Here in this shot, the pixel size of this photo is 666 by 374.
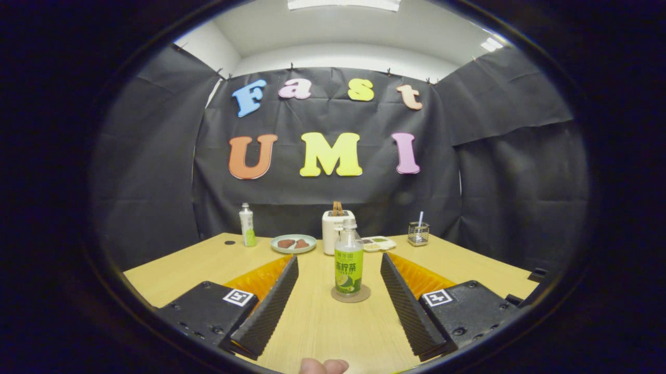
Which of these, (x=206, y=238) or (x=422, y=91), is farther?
(x=422, y=91)

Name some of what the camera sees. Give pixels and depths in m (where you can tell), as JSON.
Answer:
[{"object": "shallow white divided tray", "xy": [379, 243], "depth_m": 0.665}, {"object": "pale green plate", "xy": [293, 243], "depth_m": 0.656}, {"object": "small wire-mesh holder", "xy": [418, 233]}, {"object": "round brown coaster", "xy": [350, 294], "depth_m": 0.297}, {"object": "clear plastic bottle", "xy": [348, 260]}, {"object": "pale wooden tabletop", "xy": [322, 327]}]

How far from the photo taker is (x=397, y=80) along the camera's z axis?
0.911 meters

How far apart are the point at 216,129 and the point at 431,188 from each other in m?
1.405

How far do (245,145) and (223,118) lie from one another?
12.72 inches

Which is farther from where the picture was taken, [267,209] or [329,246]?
[267,209]

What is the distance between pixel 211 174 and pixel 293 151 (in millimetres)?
523

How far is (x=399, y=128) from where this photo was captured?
90.9 cm

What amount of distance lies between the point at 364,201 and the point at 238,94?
45.83 inches

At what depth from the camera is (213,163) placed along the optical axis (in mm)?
774

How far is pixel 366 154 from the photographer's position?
2.899 feet

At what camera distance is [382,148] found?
35.07 inches

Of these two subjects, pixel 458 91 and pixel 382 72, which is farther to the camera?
pixel 382 72

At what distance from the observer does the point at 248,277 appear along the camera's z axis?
9.3 cm

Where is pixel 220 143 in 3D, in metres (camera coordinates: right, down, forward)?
(-0.708, -0.329, 0.790)

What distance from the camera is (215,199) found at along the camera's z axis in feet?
2.530

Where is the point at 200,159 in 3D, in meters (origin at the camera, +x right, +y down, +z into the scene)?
(-0.834, -0.218, 0.739)

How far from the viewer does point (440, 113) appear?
0.930 meters
